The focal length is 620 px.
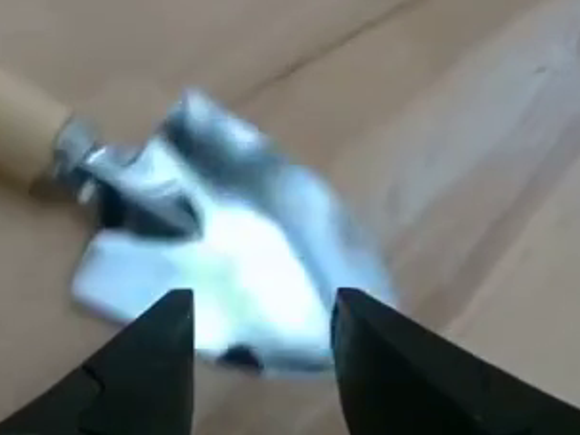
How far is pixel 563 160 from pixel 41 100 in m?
0.16

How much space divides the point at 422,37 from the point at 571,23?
0.266ft

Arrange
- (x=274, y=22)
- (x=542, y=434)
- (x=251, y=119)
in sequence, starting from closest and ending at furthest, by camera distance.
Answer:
1. (x=542, y=434)
2. (x=251, y=119)
3. (x=274, y=22)

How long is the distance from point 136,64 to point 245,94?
29 mm

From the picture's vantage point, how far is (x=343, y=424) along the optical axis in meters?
0.13

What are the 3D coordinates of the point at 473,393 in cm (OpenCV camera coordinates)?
(2.0, 1.9, 7.1)

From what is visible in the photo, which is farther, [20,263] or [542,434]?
[20,263]

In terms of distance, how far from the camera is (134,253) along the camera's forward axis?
4.68 inches

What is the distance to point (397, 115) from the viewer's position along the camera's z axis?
0.587 ft

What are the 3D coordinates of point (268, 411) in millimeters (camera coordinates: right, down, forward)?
(-5, 37, 121)

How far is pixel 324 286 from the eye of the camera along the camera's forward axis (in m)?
0.14

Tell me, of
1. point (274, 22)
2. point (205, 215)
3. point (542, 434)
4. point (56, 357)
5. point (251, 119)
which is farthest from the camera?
point (274, 22)

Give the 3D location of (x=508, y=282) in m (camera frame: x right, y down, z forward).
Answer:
(0.054, 0.017, 0.167)

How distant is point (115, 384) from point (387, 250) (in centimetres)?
9.6

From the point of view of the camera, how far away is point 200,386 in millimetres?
117

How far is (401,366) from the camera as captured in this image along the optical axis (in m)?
0.08

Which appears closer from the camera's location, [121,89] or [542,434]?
[542,434]

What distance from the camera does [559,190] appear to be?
196 millimetres

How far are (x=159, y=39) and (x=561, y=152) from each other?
13.0 centimetres

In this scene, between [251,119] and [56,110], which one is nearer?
[56,110]

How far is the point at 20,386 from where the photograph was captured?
10.3 cm

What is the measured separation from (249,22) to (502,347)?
0.346 ft

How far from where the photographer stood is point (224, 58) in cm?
16.0
